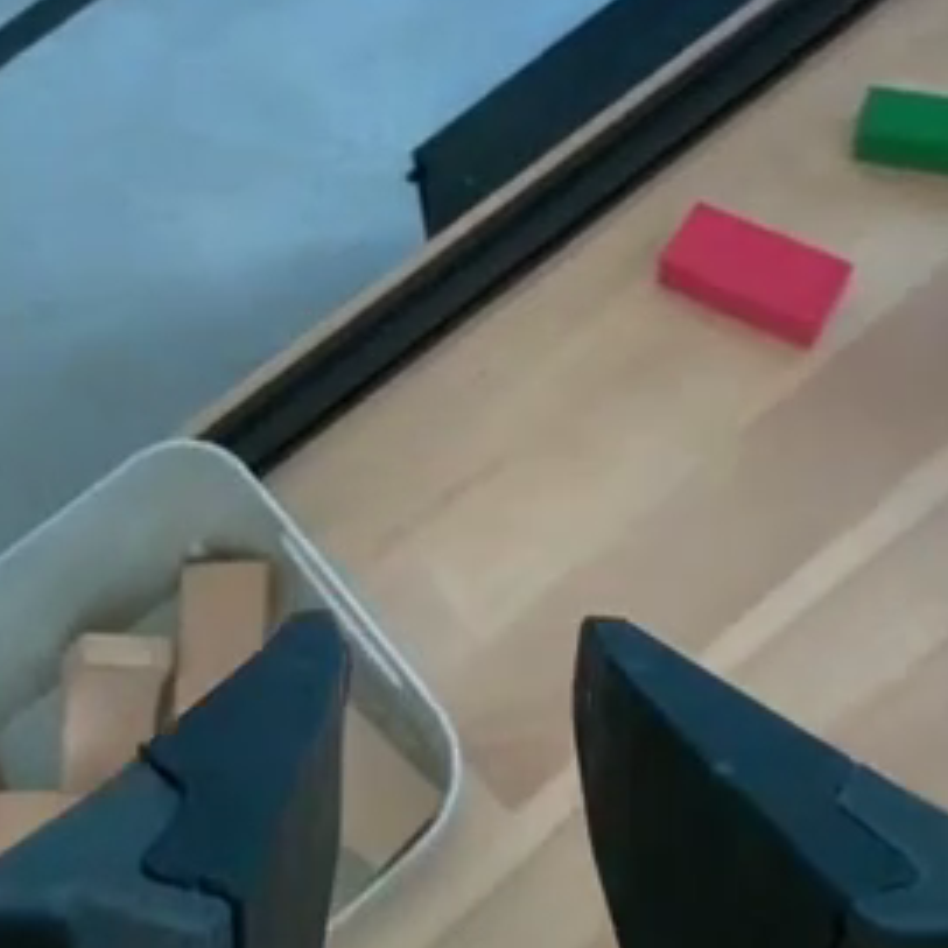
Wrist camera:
Prompt: Does hugging the left side of the frame give more or less clearance from the red block at (x=746, y=271) than hugging the right side?
Response: More

Prompt: If the picture were reflected across its vertical centre line, is the tan wooden block at (x=117, y=662) then to the right or left of the red block at (x=746, y=271)?
Response: Right

Prompt: After spinning the image half a turn, is the tan wooden block at (x=117, y=662) on the right-hand side?
Response: Yes

